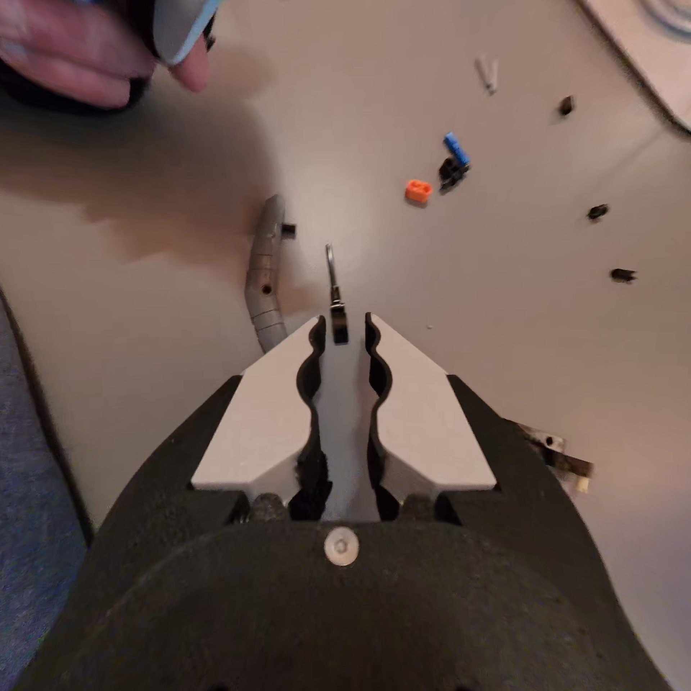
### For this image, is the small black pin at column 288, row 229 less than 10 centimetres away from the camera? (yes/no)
no

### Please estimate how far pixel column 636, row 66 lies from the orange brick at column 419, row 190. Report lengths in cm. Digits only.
21.4

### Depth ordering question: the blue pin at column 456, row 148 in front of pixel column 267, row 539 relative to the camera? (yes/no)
no

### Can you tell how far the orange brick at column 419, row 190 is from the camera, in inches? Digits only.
7.0

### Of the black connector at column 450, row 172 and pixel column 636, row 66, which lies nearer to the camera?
black connector at column 450, row 172

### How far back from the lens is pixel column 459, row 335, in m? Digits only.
0.172

